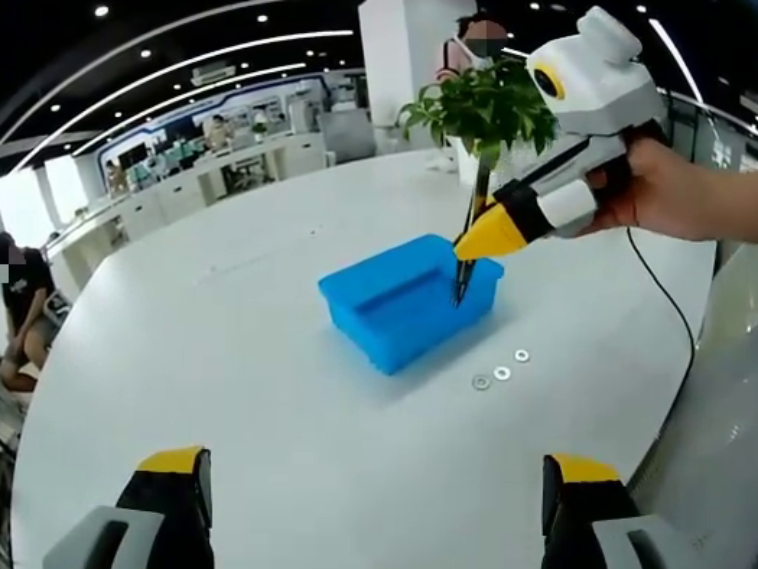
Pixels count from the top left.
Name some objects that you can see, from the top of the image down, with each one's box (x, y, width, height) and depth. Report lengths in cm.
green potted plant: [398, 58, 159, 124]; 51.9 cm
blue plastic bin: [319, 235, 185, 139]; 35.8 cm

